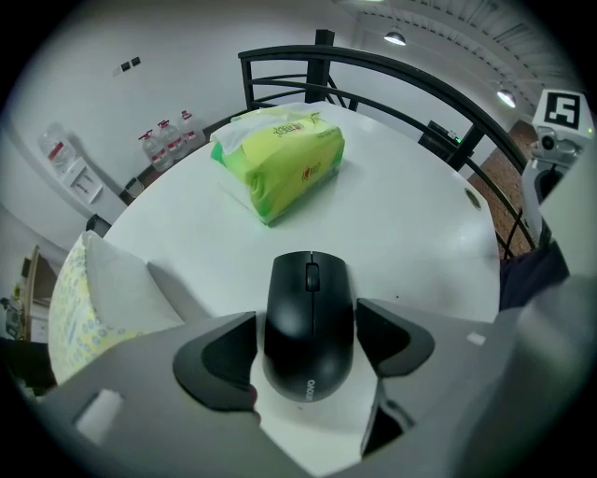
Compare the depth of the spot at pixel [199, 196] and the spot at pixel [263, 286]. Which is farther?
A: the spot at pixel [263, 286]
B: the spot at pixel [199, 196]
B: the spot at pixel [199, 196]
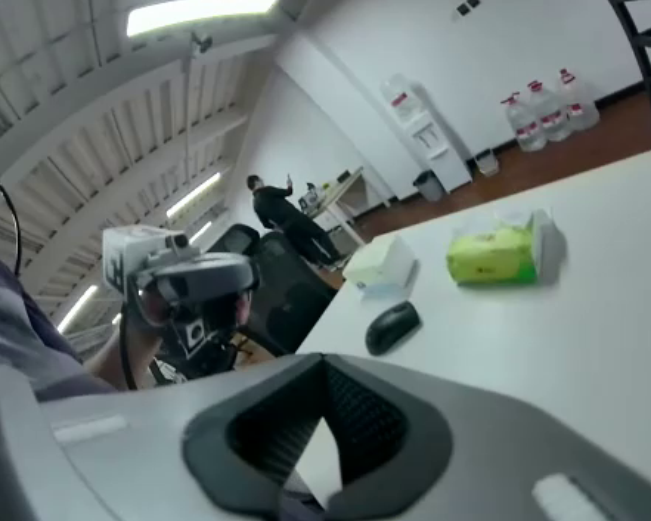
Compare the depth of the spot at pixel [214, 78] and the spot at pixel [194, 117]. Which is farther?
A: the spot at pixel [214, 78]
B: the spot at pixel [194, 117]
B: the spot at pixel [194, 117]
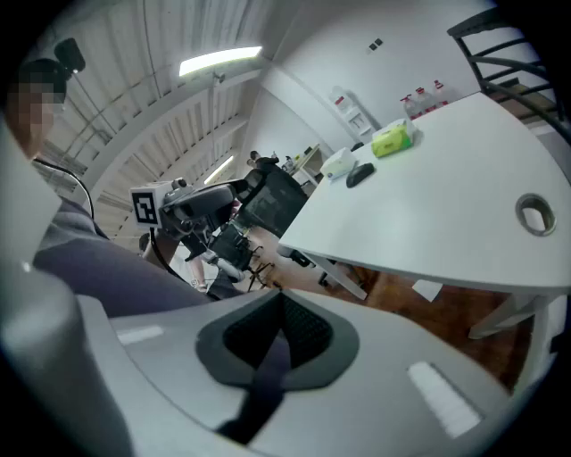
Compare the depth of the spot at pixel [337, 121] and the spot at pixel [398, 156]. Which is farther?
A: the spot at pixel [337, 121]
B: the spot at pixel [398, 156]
A: the spot at pixel [337, 121]
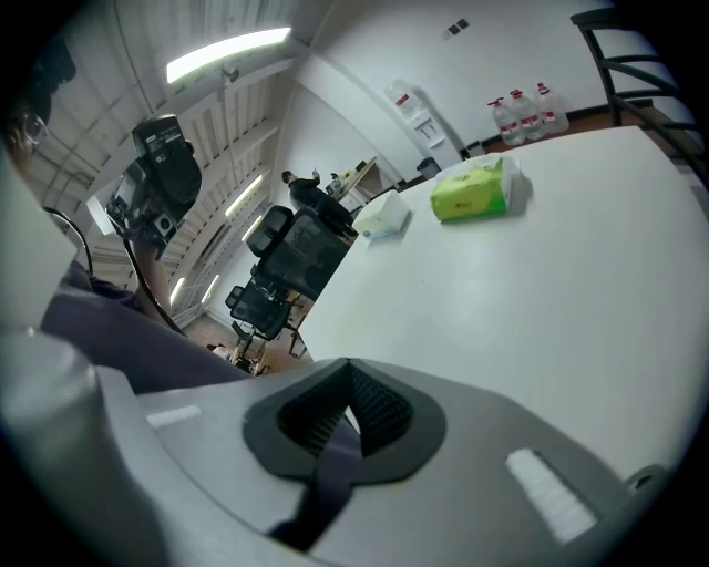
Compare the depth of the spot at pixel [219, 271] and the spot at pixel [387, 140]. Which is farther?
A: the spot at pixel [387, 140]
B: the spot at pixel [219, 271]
B: the spot at pixel [219, 271]
